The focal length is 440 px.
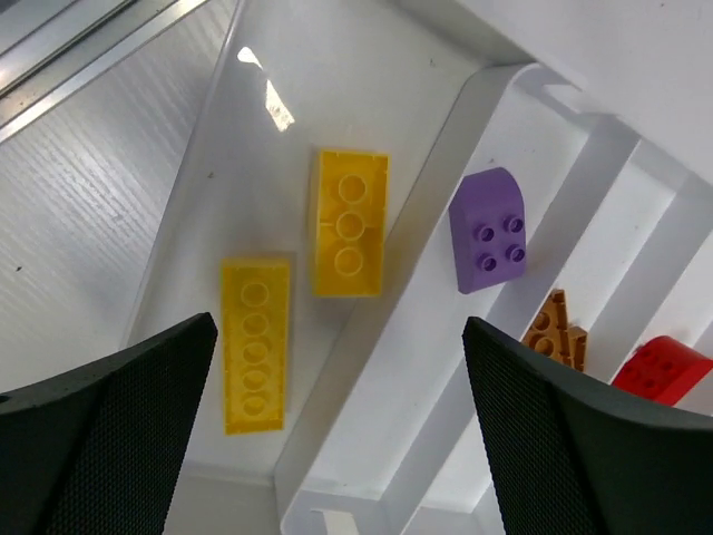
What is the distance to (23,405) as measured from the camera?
0.071 m

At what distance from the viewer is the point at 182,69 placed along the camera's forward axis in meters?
0.172

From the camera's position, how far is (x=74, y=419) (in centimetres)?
7.6

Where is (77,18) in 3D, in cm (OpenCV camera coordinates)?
(-10.3, -9.3, 16.0)

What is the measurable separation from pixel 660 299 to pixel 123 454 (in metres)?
0.279

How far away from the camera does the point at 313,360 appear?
0.774ft

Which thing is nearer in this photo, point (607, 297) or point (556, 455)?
point (556, 455)

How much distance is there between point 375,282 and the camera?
0.672 ft

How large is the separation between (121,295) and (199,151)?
0.077m

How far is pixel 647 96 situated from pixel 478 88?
108 mm

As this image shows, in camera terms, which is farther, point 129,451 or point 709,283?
point 709,283

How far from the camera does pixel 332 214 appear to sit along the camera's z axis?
0.191m

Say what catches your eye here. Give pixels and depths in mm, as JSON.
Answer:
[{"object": "purple brick", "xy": [489, 231], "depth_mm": 216}, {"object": "brown brick", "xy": [553, 329], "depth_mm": 252}, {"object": "red brick", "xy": [667, 368], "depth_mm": 281}]

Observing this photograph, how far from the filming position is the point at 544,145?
222 millimetres

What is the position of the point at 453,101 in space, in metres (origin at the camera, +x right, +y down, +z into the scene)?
(0.046, -0.078, 0.202)

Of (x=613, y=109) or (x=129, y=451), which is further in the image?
(x=613, y=109)

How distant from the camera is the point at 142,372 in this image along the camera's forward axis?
0.326 ft

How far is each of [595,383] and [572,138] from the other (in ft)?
0.575
